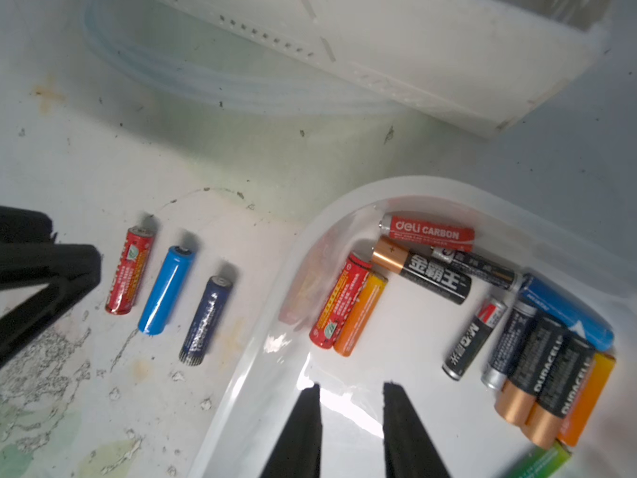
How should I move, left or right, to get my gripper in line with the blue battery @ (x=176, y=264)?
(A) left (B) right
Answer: A
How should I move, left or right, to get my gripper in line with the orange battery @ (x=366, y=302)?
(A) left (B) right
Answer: B
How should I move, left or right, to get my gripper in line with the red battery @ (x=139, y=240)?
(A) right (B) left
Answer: B
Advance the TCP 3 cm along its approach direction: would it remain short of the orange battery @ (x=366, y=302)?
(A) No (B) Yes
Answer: B
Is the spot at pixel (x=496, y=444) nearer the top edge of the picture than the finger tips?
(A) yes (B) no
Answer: B
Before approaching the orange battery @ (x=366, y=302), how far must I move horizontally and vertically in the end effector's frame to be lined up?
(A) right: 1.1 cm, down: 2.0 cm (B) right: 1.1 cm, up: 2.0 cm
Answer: A
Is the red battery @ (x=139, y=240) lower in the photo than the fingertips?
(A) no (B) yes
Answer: A
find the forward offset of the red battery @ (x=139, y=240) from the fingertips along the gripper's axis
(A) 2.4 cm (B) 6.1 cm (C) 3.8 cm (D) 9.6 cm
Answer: D
